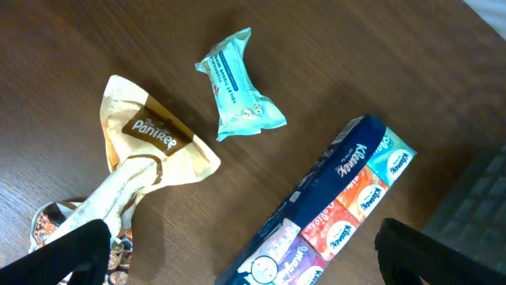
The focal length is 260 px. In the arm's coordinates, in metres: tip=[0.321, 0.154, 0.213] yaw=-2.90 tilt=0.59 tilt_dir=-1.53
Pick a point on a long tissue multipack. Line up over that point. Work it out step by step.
Long tissue multipack: at (308, 229)
Going straight down, the gripper lands at: (228, 191)
Error right in the picture ≈ 0.082 m
Error up in the picture ≈ -0.035 m
Picture right, in the arm's axes = (cos(yaw), sin(yaw)) = (cos(-2.90), sin(-2.90)) = (-0.971, -0.239)
Picture up, in the arm's axes = (-sin(yaw), cos(yaw)) = (0.239, -0.971)
Move = error right · picture right + error up · picture up = 0.082 · (-0.971, -0.239) + (-0.035) · (0.239, -0.971) = (-0.088, 0.014) m
Goal = tip + move = (0.321, 0.154) + (-0.088, 0.014) = (0.233, 0.168) m
Length of the move = √((-0.088)² + 0.014²) = 0.089 m
Lined up to begin with (within 0.02 m)? 0.089 ≥ 0.02, so no
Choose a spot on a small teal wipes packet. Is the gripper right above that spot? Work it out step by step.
Small teal wipes packet: at (248, 111)
Going straight down, the gripper lands at: (228, 191)
Error right in the picture ≈ 0.018 m
Error up in the picture ≈ 0.091 m
Picture right, in the arm's axes = (cos(yaw), sin(yaw)) = (cos(-2.90), sin(-2.90)) = (-0.971, -0.239)
Picture up, in the arm's axes = (-sin(yaw), cos(yaw)) = (0.239, -0.971)
Move = error right · picture right + error up · picture up = 0.018 · (-0.971, -0.239) + 0.091 · (0.239, -0.971) = (0.004, -0.093) m
Goal = tip + move = (0.321, 0.154) + (0.004, -0.093) = (0.325, 0.061) m
Length of the move = √(0.004² + (-0.093)²) = 0.093 m
Lined up (within 0.02 m)? 0.093 ≥ 0.02, so no
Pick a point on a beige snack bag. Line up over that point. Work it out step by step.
Beige snack bag: at (160, 157)
Going straight down, the gripper lands at: (228, 191)
Error right in the picture ≈ -0.073 m
Error up in the picture ≈ 0.039 m
Picture right, in the arm's axes = (cos(yaw), sin(yaw)) = (cos(-2.90), sin(-2.90)) = (-0.971, -0.239)
Picture up, in the arm's axes = (-sin(yaw), cos(yaw)) = (0.239, -0.971)
Move = error right · picture right + error up · picture up = -0.073 · (-0.971, -0.239) + 0.039 · (0.239, -0.971) = (0.080, -0.020) m
Goal = tip + move = (0.321, 0.154) + (0.080, -0.020) = (0.401, 0.134) m
Length of the move = √(0.080² + (-0.020)²) = 0.082 m
Lined up to begin with (within 0.02 m)? 0.082 ≥ 0.02, so no
